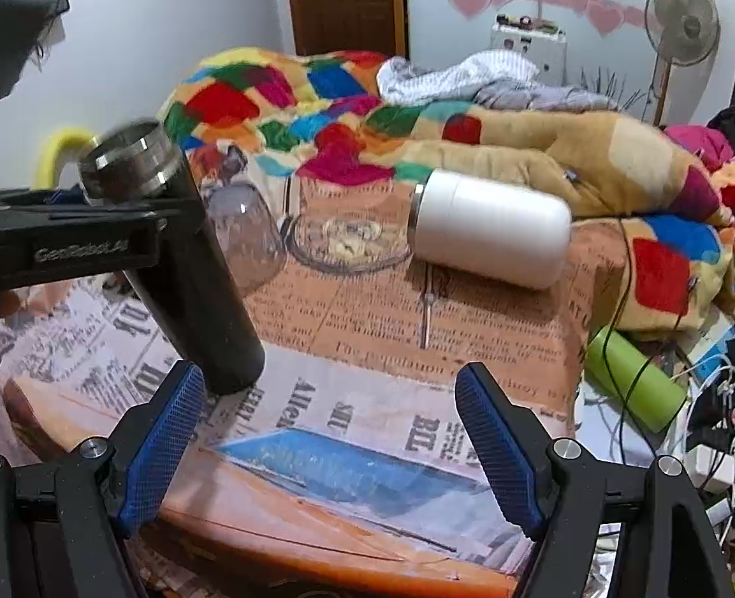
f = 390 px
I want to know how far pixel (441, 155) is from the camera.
The depth is 68.5 cm.

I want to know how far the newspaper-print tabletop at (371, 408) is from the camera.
The depth is 28.5 cm.

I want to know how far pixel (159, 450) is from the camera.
The depth is 7.6 cm.

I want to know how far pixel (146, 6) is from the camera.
The depth is 120.9 cm.

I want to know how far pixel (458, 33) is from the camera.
The depth is 170.3 cm.

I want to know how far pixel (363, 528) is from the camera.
The depth is 22.6 cm.

